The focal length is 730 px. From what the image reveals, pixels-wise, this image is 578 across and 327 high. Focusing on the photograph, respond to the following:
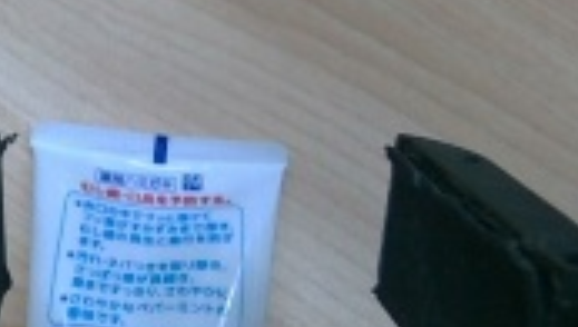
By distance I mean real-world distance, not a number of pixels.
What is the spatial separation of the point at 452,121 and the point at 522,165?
2.0 centimetres

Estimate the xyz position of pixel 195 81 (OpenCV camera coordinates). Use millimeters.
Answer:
(-24, -21, 184)

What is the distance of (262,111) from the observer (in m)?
0.186

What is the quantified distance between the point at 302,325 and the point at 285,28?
7.5 cm

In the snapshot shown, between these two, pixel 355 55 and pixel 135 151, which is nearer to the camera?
pixel 135 151

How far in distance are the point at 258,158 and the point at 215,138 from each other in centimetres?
1.3

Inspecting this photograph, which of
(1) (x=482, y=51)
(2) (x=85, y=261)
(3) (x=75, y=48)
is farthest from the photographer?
(1) (x=482, y=51)

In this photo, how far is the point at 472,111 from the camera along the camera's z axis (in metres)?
0.198

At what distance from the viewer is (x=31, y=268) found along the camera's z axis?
0.498 ft

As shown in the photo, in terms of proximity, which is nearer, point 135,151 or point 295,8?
point 135,151

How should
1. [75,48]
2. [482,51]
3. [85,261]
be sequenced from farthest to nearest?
[482,51] > [75,48] > [85,261]

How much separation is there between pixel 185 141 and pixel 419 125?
61 millimetres

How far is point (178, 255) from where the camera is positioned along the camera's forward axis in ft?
0.519

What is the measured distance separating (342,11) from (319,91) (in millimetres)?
24

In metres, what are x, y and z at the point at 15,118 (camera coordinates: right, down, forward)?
(-0.068, -0.011, 0.172)

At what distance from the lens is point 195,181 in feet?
0.553

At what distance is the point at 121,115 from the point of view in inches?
6.99

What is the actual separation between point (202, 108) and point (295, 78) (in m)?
0.026

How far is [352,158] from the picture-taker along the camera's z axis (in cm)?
18.8

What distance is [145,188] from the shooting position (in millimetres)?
166

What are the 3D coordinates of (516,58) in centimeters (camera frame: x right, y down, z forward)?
(5.7, -2.8, 20.5)

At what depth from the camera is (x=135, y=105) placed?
179 mm
